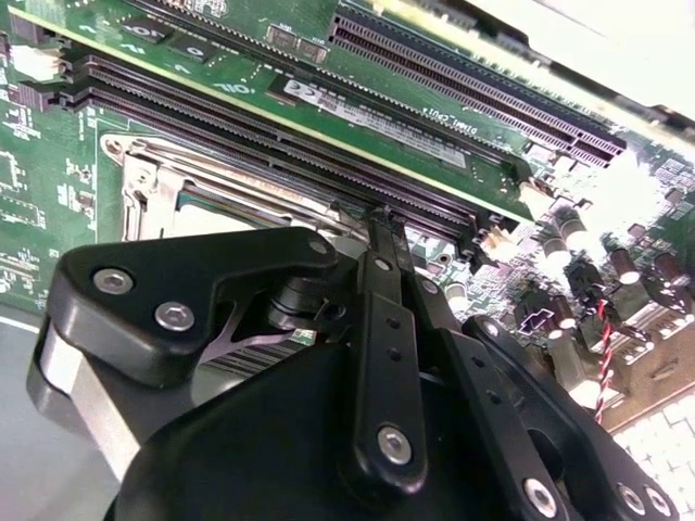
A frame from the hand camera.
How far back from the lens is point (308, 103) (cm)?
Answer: About 11.0 cm
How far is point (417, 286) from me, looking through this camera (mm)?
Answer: About 126 mm
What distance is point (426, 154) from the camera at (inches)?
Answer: About 4.5 in
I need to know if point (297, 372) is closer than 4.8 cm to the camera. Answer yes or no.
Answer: No
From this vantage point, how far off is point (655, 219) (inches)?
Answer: About 5.8 in
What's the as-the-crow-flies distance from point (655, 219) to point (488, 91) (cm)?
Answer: About 8.1 cm
